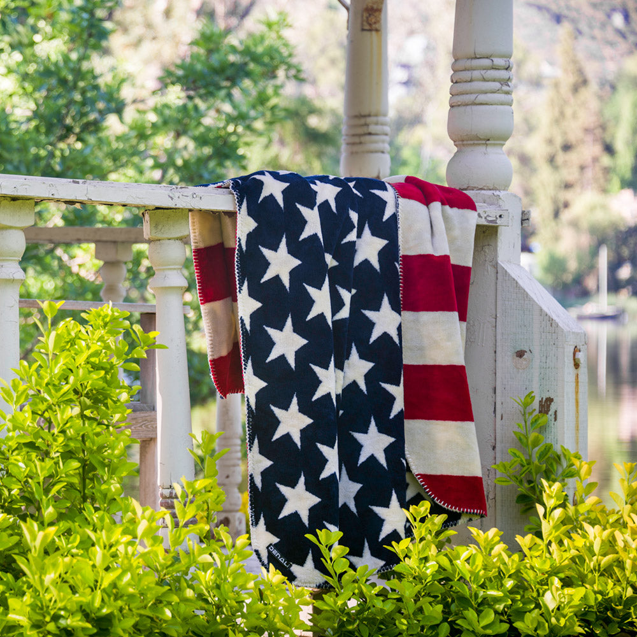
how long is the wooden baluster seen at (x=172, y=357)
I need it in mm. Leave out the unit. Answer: 668
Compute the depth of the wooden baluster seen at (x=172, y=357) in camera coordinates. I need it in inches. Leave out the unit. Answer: 111.0
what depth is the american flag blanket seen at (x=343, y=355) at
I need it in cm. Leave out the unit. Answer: 290.8
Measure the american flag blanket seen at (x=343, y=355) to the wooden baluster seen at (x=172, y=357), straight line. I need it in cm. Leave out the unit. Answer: 39.4
